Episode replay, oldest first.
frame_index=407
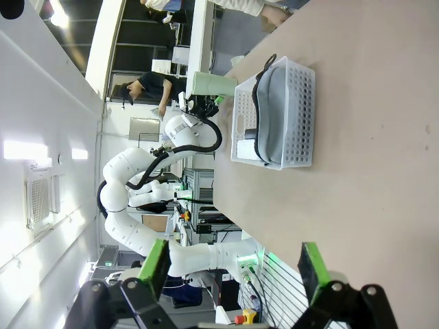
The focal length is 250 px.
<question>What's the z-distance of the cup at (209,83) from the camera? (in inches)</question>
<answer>approx. 33.3 in</answer>
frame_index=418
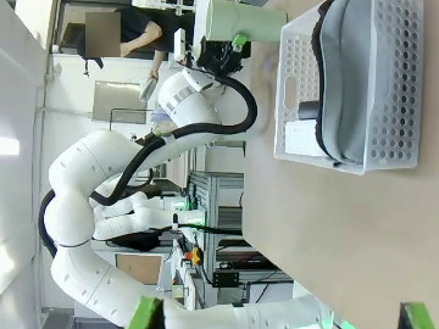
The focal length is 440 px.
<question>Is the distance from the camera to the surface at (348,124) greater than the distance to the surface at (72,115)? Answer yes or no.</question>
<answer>no</answer>
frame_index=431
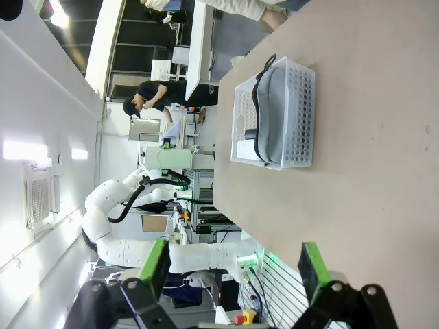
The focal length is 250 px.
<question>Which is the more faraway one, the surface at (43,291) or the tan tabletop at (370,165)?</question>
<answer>the surface at (43,291)</answer>
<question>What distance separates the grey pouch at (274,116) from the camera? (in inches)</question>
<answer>approx. 17.9 in</answer>
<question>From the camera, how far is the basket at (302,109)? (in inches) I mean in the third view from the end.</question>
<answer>approx. 17.3 in</answer>
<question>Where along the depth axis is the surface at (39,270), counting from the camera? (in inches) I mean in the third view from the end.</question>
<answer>approx. 84.7 in</answer>
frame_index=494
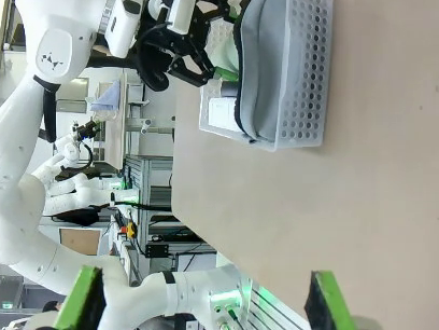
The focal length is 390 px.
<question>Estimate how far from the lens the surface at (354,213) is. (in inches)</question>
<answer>approx. 16.3 in</answer>
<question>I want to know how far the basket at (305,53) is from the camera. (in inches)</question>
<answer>approx. 17.2 in</answer>
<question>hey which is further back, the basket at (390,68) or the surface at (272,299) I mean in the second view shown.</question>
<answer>the surface at (272,299)</answer>
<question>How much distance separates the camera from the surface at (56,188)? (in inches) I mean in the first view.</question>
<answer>approx. 113.8 in</answer>
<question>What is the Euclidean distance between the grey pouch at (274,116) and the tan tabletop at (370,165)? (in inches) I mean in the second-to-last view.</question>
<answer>approx. 8.1 in</answer>
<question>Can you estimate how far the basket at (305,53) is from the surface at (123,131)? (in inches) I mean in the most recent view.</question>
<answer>approx. 76.4 in</answer>
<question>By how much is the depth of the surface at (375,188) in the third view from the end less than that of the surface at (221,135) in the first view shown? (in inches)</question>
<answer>19.8 in</answer>
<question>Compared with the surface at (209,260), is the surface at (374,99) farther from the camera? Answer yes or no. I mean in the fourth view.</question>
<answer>no</answer>
